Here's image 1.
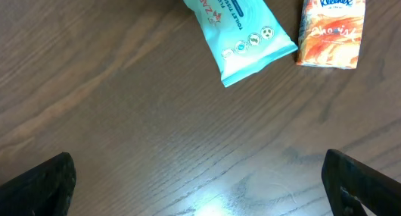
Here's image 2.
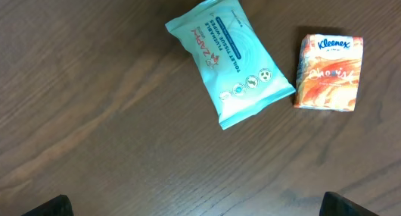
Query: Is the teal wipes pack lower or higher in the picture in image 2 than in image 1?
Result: lower
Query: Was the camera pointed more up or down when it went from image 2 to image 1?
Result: down
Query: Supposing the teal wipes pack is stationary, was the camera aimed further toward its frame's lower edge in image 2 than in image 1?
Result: no
